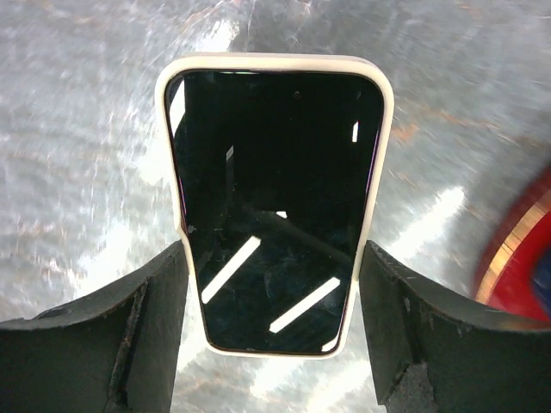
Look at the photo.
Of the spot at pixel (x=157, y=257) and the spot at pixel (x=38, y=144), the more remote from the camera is the spot at pixel (x=38, y=144).
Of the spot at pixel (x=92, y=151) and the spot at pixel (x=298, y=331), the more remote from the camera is the spot at pixel (x=92, y=151).
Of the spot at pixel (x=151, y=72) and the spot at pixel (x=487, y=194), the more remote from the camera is the spot at pixel (x=487, y=194).
